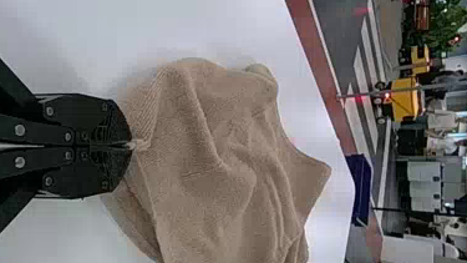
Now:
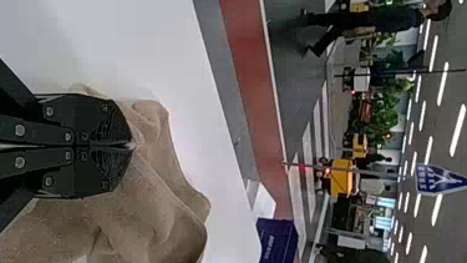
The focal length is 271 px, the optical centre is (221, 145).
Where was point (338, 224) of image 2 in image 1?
[405, 150]
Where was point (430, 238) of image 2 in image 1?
out of view
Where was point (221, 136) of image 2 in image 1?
[303, 71]
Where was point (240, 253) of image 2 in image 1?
[338, 194]
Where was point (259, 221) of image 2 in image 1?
hidden
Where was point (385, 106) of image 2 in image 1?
[448, 4]
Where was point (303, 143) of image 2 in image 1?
[355, 72]
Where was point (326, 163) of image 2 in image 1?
[384, 88]
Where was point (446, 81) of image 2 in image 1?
out of view
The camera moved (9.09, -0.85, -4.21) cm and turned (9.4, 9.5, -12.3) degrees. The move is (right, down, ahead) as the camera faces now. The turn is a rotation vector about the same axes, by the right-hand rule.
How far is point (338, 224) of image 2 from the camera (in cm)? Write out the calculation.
Same point in image 1: (405, 150)
Lens distortion: small
Corrected for the turn = (405, 150) rotated by (-9.4, -9.5, 12.3) degrees = (340, 225)
Parallax in x = 340 - 338 = 2 px, too small to triangulate
Depth by eye: about 827.7 cm
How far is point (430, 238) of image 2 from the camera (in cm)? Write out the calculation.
Same point in image 1: out of view, so can't triangulate
Depth by eye: about 627.8 cm
